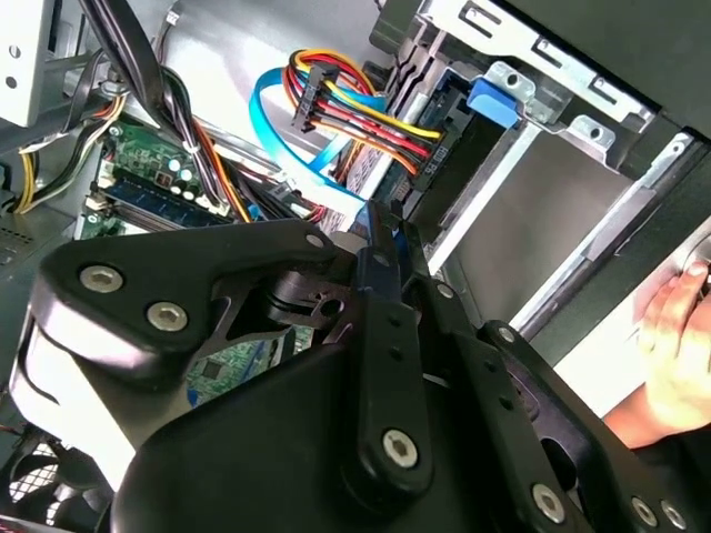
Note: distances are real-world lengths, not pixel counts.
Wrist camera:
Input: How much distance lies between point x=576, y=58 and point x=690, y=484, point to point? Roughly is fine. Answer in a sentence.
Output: A string stretched from point x=576, y=58 to point x=690, y=484 would measure 524 mm.
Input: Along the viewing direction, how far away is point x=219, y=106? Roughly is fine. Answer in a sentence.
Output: The scene depth at point x=219, y=106 is 299 mm.
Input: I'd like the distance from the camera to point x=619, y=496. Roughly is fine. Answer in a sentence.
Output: The camera sees point x=619, y=496 at a depth of 80 mm.
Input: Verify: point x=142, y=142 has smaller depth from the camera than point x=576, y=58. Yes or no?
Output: no
